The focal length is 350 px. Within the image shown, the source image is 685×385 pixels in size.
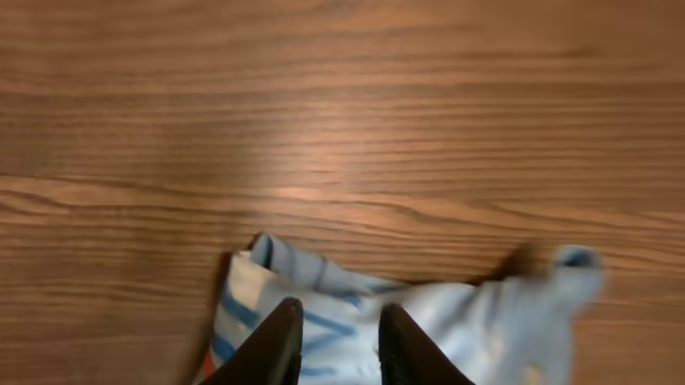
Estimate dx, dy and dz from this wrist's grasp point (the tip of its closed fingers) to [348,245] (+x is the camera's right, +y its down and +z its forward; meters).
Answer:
(0.004, -0.002, 0.117)

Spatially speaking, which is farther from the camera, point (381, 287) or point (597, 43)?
point (597, 43)

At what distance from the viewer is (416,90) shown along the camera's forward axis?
22.4cm

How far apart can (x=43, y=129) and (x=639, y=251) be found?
41.0 cm

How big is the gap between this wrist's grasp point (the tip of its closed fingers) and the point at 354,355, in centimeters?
11.3

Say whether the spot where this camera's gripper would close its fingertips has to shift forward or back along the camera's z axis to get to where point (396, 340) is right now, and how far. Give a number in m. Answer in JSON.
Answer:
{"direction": "back", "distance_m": 0.024}

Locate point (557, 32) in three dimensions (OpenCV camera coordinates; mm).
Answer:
(158, -119, 255)

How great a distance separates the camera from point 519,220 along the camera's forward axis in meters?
0.25

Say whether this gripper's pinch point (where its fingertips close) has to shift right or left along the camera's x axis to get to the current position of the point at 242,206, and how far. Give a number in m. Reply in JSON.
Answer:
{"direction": "left", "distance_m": 0.056}

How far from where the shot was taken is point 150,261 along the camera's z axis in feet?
0.60

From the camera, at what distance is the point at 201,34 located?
18.9 cm

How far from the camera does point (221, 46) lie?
19.2 centimetres

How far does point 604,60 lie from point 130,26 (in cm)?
32.6

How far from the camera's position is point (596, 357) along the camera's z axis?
26.7 centimetres

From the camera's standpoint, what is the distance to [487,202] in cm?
23.9

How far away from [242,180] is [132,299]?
8.4cm

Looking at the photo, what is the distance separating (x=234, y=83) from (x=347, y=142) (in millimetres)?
72

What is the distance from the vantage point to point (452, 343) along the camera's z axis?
199 millimetres

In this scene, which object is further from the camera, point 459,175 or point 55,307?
point 459,175

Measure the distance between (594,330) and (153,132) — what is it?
1.102 feet

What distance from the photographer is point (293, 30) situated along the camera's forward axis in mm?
203

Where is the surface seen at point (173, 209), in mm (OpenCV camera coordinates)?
(-91, 8, 186)

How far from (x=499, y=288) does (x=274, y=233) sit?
0.461 feet

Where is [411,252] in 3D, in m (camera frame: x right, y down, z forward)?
(0.043, 0.038, 0.224)

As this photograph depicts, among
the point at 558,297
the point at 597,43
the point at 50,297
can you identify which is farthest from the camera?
the point at 597,43

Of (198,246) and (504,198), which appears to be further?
(504,198)

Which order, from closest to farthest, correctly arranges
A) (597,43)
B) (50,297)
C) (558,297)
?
(50,297), (558,297), (597,43)
